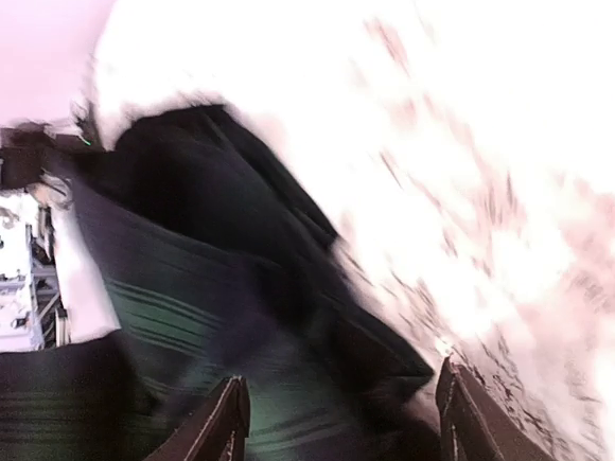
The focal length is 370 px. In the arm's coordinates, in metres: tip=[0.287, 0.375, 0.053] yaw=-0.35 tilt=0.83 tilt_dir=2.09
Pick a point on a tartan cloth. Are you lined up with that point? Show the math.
Tartan cloth: at (321, 369)
Spot straight below the gripper: (401, 357)
Error right in the image ~ -0.029 m
Error up in the image ~ -0.008 m
Image right, in the arm's axes = (cos(yaw), sin(yaw)) = (cos(-0.35), sin(-0.35)) = (0.939, -0.343)
Image up, in the arm's axes = (-sin(yaw), cos(yaw)) = (0.343, 0.939)
Move = error right * image right + error up * image up = -0.029 * (0.939, -0.343) + (-0.008) * (0.343, 0.939) = (-0.030, 0.002) m
Target = tip + move = (0.287, 0.375) + (-0.030, 0.002) = (0.257, 0.377) m
Distance to move = sqrt((-0.030)**2 + 0.002**2) = 0.030 m
Lined up (within 0.02 m)? 0.030 >= 0.02, so no
